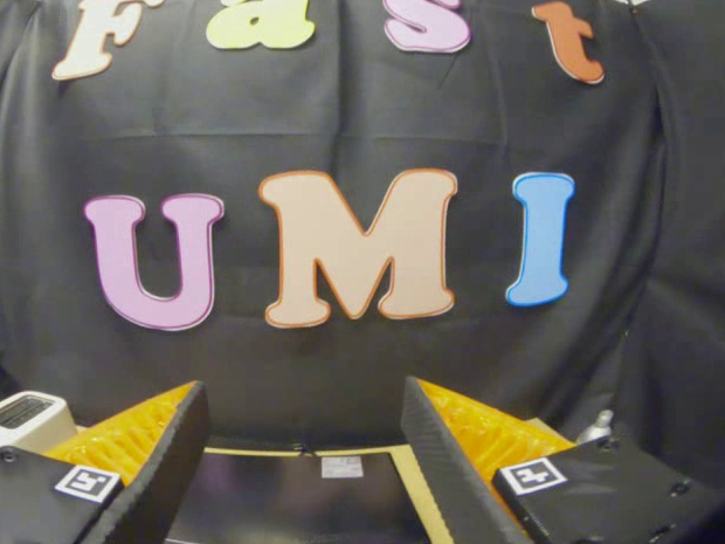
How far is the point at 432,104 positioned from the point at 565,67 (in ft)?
1.31

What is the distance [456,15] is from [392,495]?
0.97m

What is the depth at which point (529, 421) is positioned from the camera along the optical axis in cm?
80.7

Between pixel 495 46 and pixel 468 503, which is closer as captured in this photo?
pixel 468 503

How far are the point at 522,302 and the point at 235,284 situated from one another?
57.1 centimetres

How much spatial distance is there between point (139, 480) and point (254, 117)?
690 mm

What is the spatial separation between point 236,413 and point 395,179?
61.6 centimetres

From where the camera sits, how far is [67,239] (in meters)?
0.61

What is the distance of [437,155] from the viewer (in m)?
0.68

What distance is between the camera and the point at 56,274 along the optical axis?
24.31 inches

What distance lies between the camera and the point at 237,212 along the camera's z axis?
648mm

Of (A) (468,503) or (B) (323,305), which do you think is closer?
(A) (468,503)

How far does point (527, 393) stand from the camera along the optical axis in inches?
31.51

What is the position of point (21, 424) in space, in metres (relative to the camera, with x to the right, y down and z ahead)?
(-0.539, 0.318, 0.391)

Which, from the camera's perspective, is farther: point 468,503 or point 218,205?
point 218,205

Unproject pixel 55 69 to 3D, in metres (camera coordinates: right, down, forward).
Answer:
(-0.688, -0.519, 0.538)

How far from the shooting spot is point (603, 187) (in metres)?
0.75

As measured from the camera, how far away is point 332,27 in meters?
0.61

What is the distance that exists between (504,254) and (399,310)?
0.804 feet

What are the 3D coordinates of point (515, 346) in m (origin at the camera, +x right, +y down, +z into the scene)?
(0.331, 0.189, 0.769)

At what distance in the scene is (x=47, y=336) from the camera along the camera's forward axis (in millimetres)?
633
